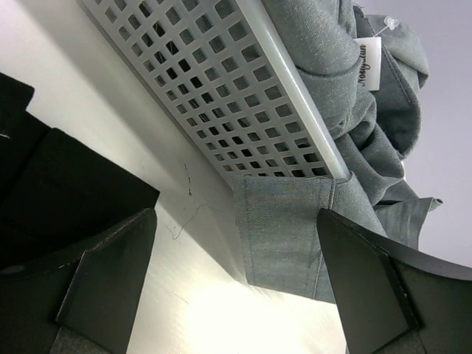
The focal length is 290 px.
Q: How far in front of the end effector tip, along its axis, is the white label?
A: 3.8in
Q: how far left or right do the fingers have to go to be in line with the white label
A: Right 3.3in
